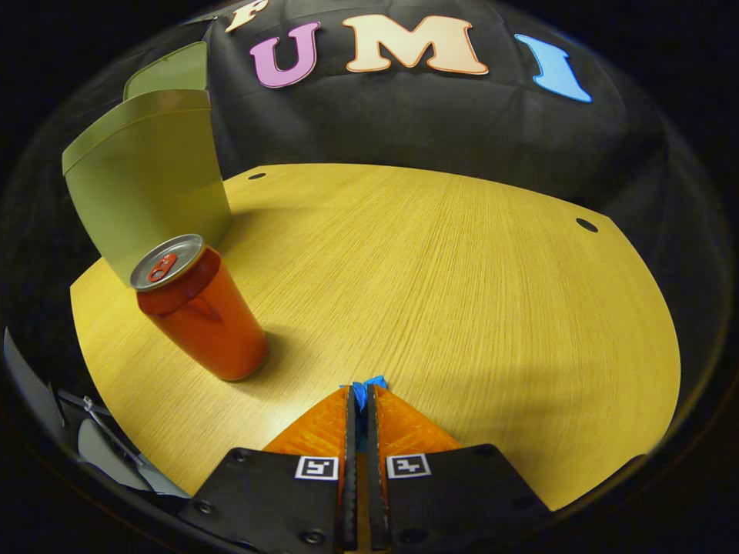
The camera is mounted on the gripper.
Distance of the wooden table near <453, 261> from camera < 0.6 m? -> Yes.
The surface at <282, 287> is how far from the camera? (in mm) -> 238 mm.
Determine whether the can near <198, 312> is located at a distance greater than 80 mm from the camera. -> Yes.
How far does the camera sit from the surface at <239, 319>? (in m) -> 0.143 m.
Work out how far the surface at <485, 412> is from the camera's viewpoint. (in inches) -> 5.3 in.
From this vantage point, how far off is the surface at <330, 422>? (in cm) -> 9.6 cm.
